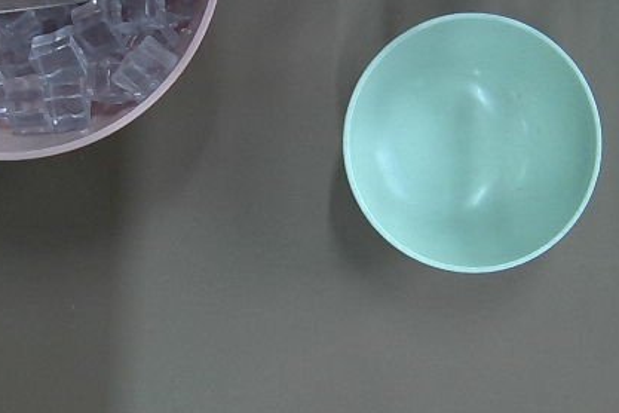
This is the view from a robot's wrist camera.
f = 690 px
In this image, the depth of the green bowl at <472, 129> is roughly 41 centimeters.
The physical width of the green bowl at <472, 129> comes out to 13 centimeters.
